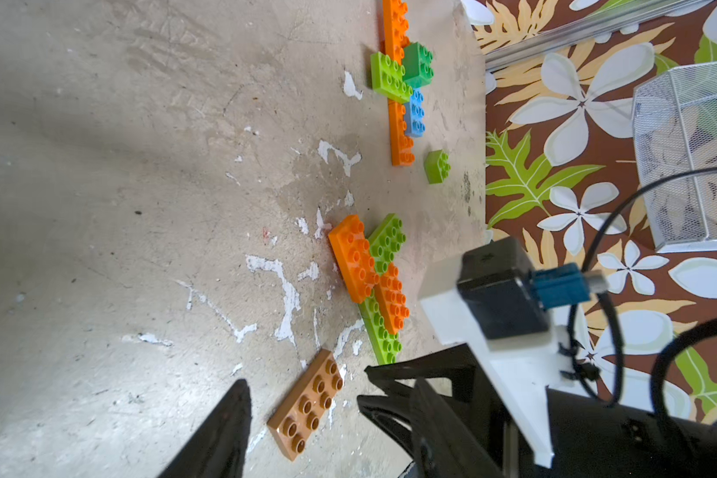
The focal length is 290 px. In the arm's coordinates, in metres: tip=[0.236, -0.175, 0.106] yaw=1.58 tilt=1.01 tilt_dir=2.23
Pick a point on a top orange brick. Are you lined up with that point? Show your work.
Top orange brick: at (396, 41)
Where the gripper would land if lowered straight down: (192, 342)
Offset right in the image ≈ 0.188 m
Offset up in the image ≈ 0.246 m
Image right, in the arm's axes = (cos(yaw), sin(yaw)) = (cos(1.58), sin(1.58)) = (-0.009, 1.000)
Image up, in the arm's axes = (-sin(yaw), cos(yaw)) = (-1.000, -0.009)
Move = offset right * image right + offset up * image up = 0.188 * (-0.009, 1.000) + 0.246 * (-1.000, -0.009) = (-0.248, 0.186) m
New position = tip + move = (0.236, -0.175) + (-0.248, 0.186) = (-0.012, 0.011) m
Distance to move = sqrt((-0.248)^2 + 0.186^2) = 0.310 m
Lined up (within 0.02 m)? 0.310 >= 0.02, so no
